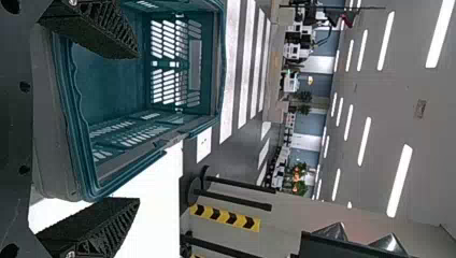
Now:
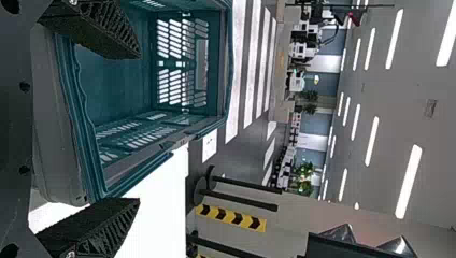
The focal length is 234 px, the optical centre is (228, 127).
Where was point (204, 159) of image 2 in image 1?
[199, 159]
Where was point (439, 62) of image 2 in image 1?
[428, 64]
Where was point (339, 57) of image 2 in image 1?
[332, 58]
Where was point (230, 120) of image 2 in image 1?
[224, 121]
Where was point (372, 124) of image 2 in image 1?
[365, 124]
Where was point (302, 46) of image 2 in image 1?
[296, 47]
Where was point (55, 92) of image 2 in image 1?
[51, 91]
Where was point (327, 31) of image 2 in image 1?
[321, 32]
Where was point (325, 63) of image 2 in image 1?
[318, 64]
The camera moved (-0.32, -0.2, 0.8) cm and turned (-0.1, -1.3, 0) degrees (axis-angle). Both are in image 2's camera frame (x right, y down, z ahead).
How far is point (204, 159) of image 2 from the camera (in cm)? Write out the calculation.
In image 1: (199, 159)
Lens distortion: small
Without the rotation = (199, 159) rotated by (0.1, 1.3, 0) degrees = (204, 159)
Parallax in x = 204 - 204 = 0 px, too small to triangulate
Estimated depth ≈ 269.9 cm
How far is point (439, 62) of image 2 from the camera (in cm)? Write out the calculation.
In image 1: (428, 64)
Lens distortion: small
Without the rotation = (428, 64) rotated by (0.1, 1.3, 0) degrees = (437, 62)
Parallax in x = 437 - 439 = -2 px, too small to triangulate
Estimated depth ≈ 317.3 cm
